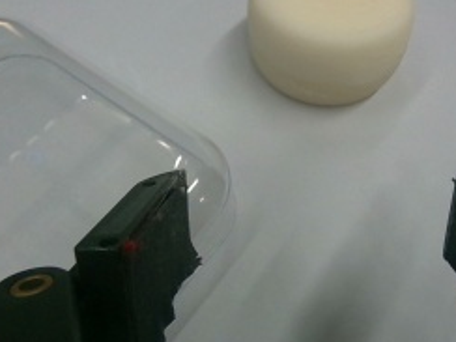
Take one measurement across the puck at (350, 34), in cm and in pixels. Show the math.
Physical span ≈ 6.0 cm
Opposite edges: (249, 34), (410, 34)
Span in pixels = 410 - 249 = 161 px
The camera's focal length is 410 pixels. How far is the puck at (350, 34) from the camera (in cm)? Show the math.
Distance from the camera = focal length × physical span / span in pixels = 410 × 6.0 / 161 = 15.3 cm
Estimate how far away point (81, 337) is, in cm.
5.7
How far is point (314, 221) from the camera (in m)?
0.148
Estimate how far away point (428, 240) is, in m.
0.146
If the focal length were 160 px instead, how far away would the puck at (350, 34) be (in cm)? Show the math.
Distance from the camera = focal length × physical span / span in pixels = 160 × 6.0 / 161 = 6.0 cm
